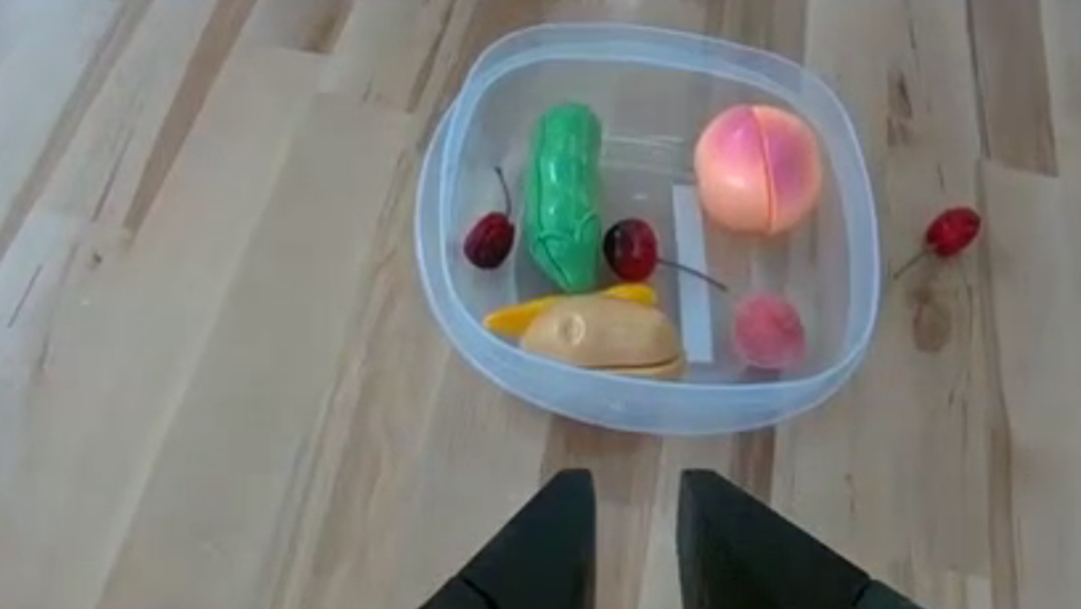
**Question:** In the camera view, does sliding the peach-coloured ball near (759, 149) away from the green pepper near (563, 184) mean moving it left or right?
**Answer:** right

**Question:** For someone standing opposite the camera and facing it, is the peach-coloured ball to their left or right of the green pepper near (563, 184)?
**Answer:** left

